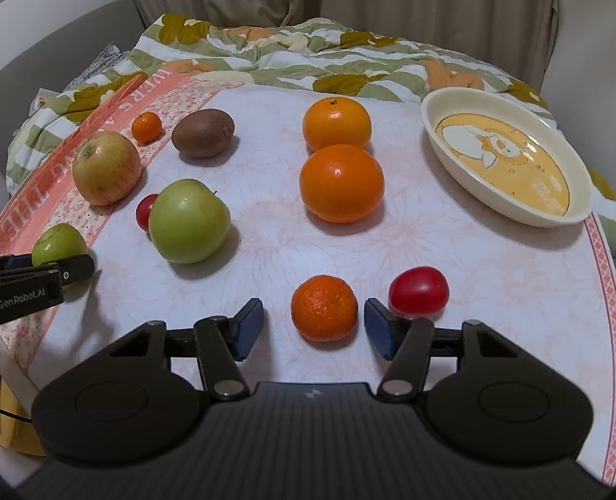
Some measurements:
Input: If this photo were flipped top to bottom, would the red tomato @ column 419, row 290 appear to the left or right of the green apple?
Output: right
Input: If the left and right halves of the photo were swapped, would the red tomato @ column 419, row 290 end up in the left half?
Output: yes
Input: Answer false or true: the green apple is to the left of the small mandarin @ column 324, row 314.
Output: true
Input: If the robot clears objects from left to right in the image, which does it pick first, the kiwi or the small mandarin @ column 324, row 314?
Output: the kiwi
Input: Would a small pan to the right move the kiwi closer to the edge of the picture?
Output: yes
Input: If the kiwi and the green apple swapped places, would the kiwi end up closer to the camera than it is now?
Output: yes
